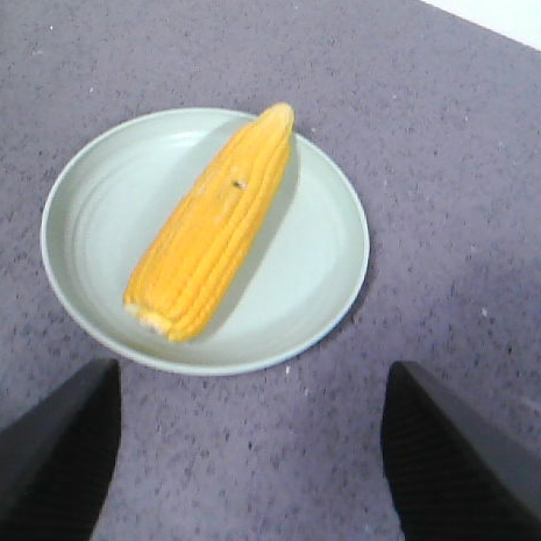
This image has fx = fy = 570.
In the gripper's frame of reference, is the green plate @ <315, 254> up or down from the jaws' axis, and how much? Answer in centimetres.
Down 5 cm.

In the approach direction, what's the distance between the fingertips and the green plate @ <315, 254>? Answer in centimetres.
Approximately 22 cm.

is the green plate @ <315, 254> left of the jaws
No.

